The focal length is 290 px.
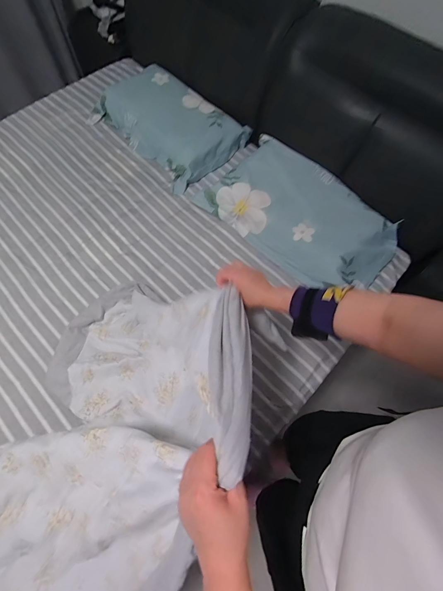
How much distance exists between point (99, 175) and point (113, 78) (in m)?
0.685

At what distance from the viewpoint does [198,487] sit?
0.299 meters

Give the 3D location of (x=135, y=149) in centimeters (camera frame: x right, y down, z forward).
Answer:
(-39.2, -66.6, 131.6)

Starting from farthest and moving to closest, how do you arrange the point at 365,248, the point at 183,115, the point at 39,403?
the point at 183,115, the point at 365,248, the point at 39,403

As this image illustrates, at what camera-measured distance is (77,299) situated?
40.18 inches

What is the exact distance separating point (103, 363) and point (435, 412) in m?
0.807

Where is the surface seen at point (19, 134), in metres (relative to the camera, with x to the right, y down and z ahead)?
(-0.935, -0.743, 1.334)

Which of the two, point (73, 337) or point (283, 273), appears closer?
point (73, 337)

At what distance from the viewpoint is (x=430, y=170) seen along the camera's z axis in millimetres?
1070

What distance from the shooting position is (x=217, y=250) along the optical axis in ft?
3.678

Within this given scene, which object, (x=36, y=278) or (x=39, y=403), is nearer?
(x=39, y=403)

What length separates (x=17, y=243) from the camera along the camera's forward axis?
1.103 metres

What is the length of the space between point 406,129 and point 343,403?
47.99 inches

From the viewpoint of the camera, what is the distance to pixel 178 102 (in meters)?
1.328

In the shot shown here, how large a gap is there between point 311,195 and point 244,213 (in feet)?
0.876

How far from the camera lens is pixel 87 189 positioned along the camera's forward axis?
4.022 ft

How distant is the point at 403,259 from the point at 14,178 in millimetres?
1624

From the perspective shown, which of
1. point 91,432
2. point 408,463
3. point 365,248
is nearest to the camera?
point 408,463

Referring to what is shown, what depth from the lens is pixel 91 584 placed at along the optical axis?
0.649 meters

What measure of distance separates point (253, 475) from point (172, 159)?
1376 millimetres

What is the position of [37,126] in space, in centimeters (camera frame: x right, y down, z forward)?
(-87.4, -80.2, 137.1)

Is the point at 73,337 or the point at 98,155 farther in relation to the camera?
the point at 98,155

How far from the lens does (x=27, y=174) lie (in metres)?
1.252
